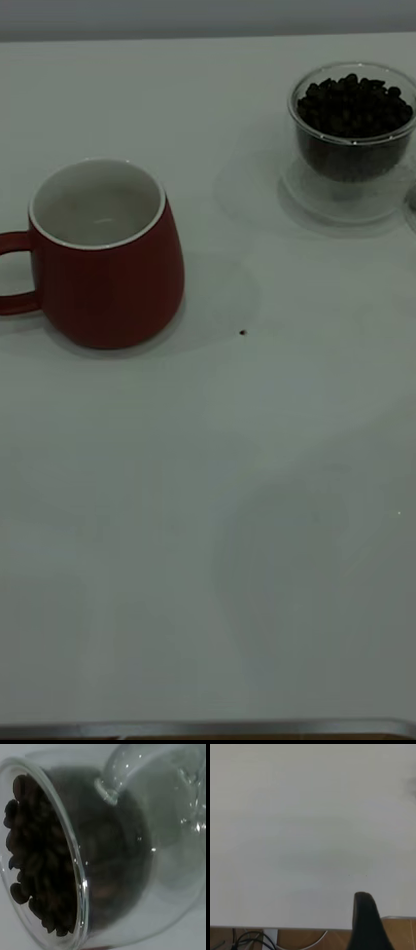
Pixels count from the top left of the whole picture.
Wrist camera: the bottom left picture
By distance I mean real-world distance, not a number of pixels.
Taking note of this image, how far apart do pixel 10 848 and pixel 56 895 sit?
1.37 inches

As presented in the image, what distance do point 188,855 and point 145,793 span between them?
0.132 feet

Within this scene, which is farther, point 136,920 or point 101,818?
point 136,920

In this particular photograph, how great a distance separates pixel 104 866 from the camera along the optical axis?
19.1 centimetres

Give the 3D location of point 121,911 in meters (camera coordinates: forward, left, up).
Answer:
(0.205, -0.007, -0.025)

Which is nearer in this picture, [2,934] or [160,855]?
[160,855]

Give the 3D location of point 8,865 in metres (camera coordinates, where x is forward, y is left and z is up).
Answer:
(0.249, 0.043, -0.008)

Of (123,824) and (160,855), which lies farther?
(160,855)

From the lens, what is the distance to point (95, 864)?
0.187 metres

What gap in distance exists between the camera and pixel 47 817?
21.7 cm

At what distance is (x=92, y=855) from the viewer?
7.34 inches

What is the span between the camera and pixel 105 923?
0.202 m

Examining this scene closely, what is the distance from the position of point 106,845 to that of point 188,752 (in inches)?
2.77

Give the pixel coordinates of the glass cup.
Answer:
(72,861)

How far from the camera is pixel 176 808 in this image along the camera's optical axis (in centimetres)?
23.2

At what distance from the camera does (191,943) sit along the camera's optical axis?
26.8cm

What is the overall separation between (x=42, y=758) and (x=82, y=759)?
0.161 feet

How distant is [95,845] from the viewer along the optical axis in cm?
18.8
